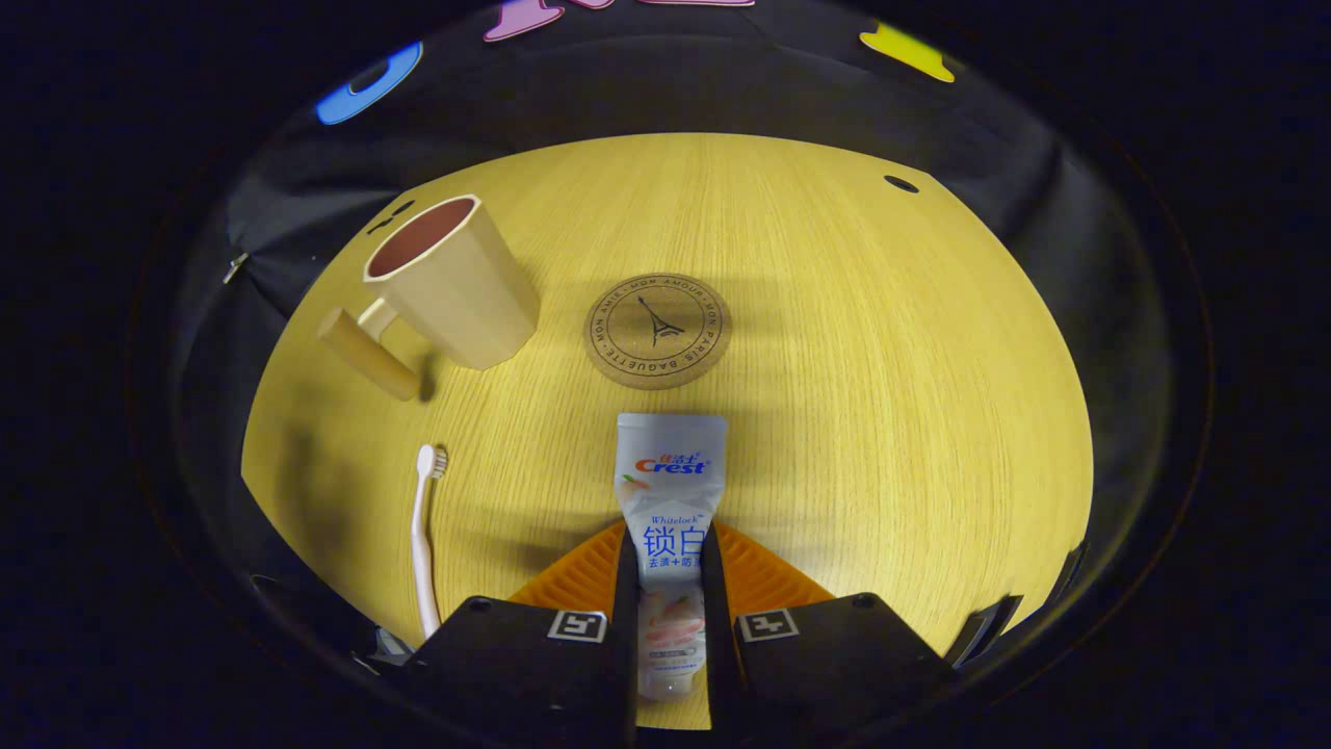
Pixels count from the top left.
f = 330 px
the coaster breadth (cm) = 9.3
